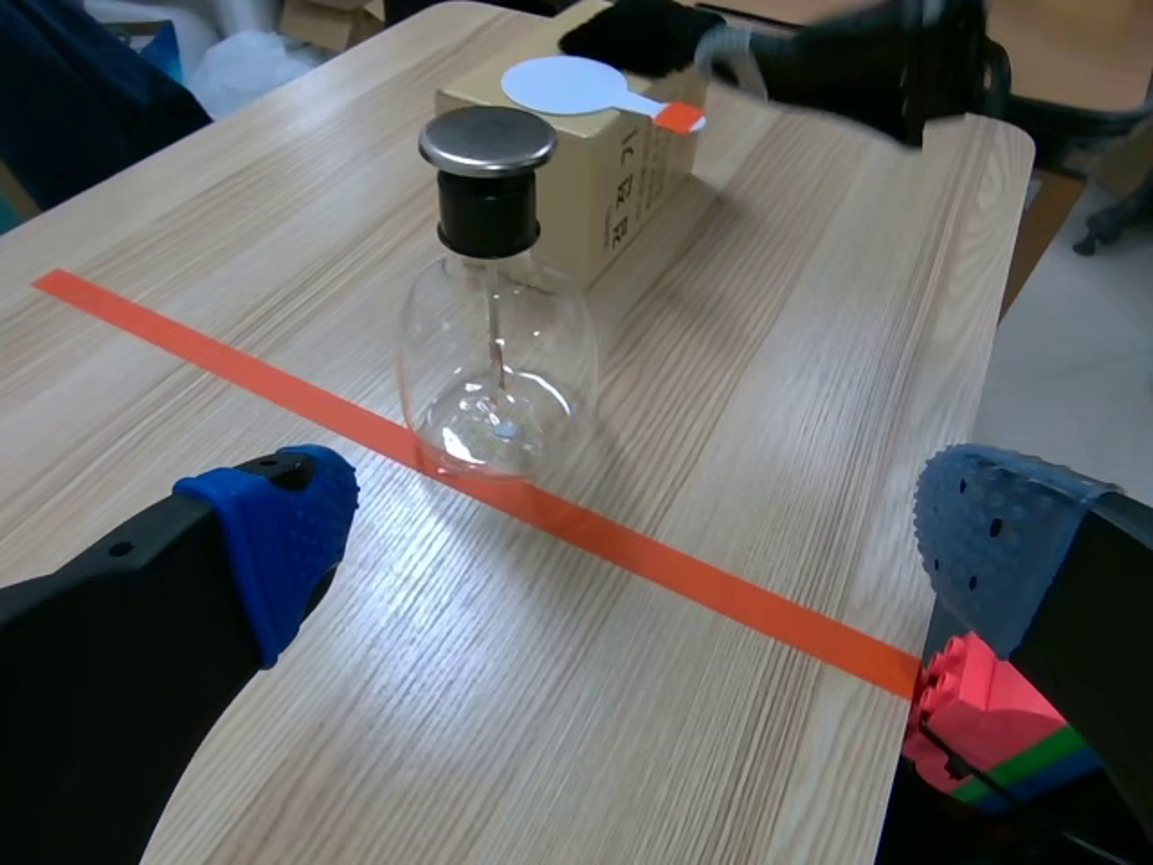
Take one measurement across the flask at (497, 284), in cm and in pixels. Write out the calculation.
Physical span ≈ 16.2 cm
Opposite edges: (497, 107), (497, 476)
Span in pixels = 476 − 107 = 369 px
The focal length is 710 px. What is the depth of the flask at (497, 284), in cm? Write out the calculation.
Depth = focal length × physical span ÷ span in pixels = 710 × 16.2 ÷ 369 = 31.2 cm
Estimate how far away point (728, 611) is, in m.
0.30
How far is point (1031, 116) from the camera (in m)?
0.62
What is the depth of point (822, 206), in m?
0.51
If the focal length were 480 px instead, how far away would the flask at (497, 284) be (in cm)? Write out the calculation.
Depth = focal length × physical span ÷ span in pixels = 480 × 16.2 ÷ 369 = 21.1 cm
